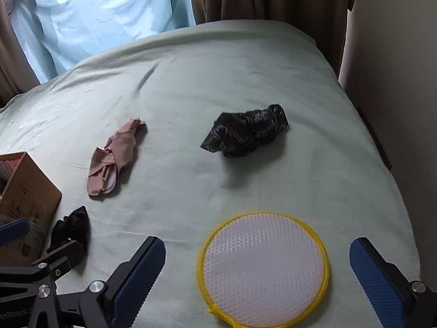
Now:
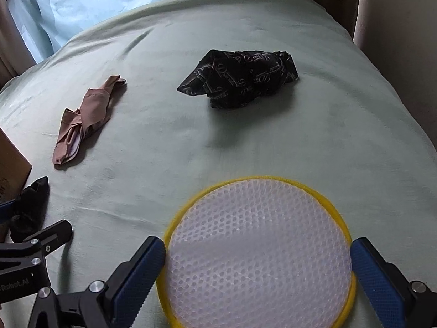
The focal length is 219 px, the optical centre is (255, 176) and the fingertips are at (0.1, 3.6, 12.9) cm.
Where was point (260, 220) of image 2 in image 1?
[266, 239]
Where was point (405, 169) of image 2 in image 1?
[367, 198]
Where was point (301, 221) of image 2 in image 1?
[291, 240]
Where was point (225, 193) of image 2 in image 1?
[239, 223]
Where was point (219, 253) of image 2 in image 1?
[238, 261]
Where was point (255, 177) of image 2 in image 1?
[260, 212]
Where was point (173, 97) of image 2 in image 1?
[192, 143]
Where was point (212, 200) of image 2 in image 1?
[231, 227]
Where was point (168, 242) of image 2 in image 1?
[204, 255]
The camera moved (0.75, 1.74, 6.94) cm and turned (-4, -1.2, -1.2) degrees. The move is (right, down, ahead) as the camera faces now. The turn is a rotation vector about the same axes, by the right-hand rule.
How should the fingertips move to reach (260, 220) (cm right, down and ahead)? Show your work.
In image 1: (266, 239)
Lens distortion: small
Without the rotation = (266, 239) rotated by (4, 1.2, 1.2) degrees = (269, 223)
Disparity in x = 269 - 260 = 9 px, too small to triangulate
Depth by eye ≈ 11.5 cm
Right of the camera = (x - centre x) * depth / focal length = (260 - 255) * 11.5 / 219 = 0.3 cm
Down from the camera = (y - centre y) * depth / focal length = (220 - 176) * 11.5 / 219 = 2.3 cm
Offset = (right, down, depth) - fingertips = (0.3, 2.3, 11.5) - (0.1, 3.6, 12.9) = (0.2, -1.3, -1.4) cm
If I closed now, would that point be between the fingertips? maybe
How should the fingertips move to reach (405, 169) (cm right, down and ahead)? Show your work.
In image 1: (367, 198)
Lens distortion: too large to triangulate
Depth by eye ≈ 14.0 cm
Right of the camera ≈ 11.6 cm
Down from the camera ≈ -0.5 cm
Offset = (right, down, depth) - fingertips = (11.6, -0.5, 14.0) - (0.1, 3.6, 12.9) = (11.5, -4.1, 1.1) cm
If I closed now, would that point be between the fingertips? no
